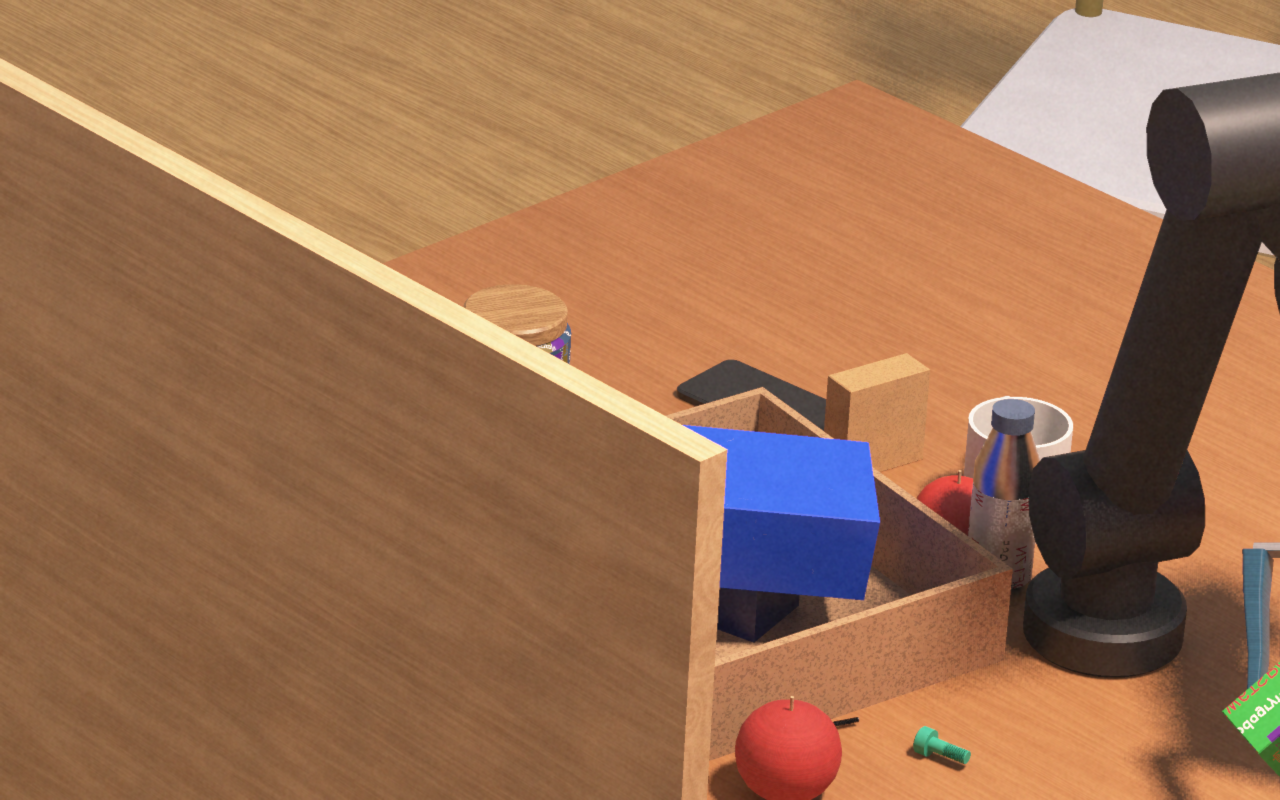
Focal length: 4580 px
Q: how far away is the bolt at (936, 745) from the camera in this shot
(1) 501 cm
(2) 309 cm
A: 2
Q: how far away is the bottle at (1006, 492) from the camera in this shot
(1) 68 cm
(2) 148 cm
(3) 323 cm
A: 3
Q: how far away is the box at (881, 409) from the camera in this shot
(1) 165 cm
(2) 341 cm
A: 2
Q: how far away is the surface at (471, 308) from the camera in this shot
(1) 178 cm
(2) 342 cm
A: 2
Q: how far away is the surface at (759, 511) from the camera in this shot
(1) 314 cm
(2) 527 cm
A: 1
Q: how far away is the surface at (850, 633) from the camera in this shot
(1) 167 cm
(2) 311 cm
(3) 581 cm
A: 2
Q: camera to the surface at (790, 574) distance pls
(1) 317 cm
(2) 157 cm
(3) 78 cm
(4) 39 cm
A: 1
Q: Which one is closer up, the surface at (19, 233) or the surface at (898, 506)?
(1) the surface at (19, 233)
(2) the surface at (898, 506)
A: 1
